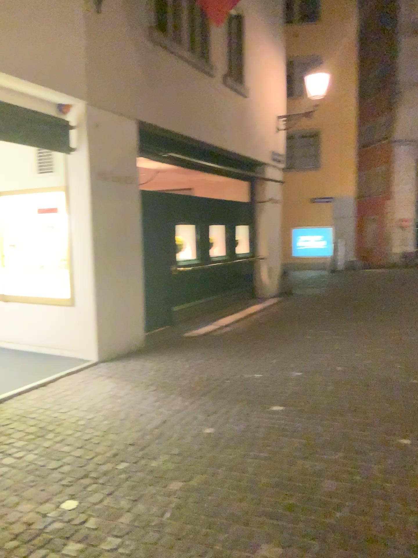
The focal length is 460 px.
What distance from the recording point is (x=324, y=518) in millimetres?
2473

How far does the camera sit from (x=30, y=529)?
2566mm

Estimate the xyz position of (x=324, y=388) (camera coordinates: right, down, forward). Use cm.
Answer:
(113, 111, 448)

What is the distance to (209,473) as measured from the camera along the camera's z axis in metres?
3.03

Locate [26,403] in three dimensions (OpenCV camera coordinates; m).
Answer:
(-1.71, 1.22, 4.35)

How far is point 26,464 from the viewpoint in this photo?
3264mm

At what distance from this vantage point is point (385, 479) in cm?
284

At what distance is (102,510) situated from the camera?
2.69 meters

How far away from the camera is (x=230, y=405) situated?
4230 millimetres

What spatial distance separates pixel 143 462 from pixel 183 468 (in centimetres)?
32

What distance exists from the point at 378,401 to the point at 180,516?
2.26 metres

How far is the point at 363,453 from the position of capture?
318cm

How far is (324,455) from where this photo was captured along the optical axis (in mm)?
3168

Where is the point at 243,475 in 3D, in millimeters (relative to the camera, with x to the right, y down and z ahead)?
(229, 1294, 2963)
